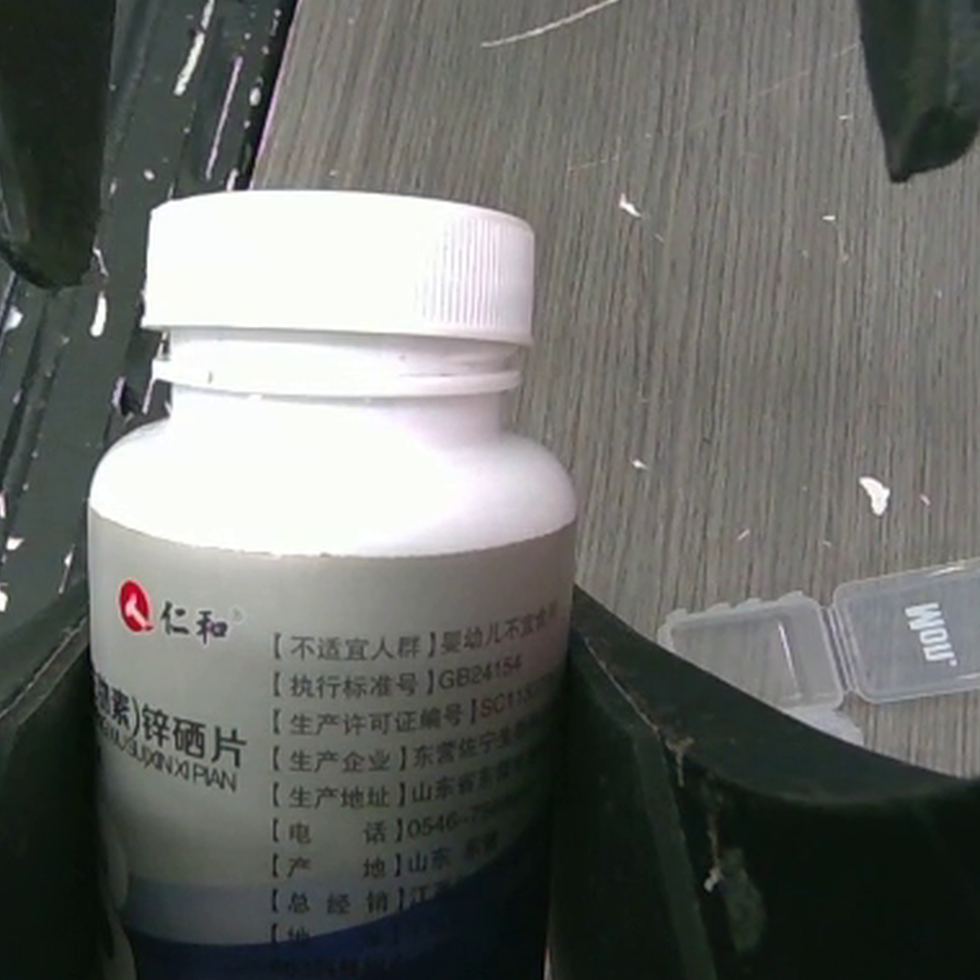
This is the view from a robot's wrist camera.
The real-world width of the cap @ (349, 264) is close to 12 mm.
In camera coordinates, the white pill bottle has a depth of 82 mm.
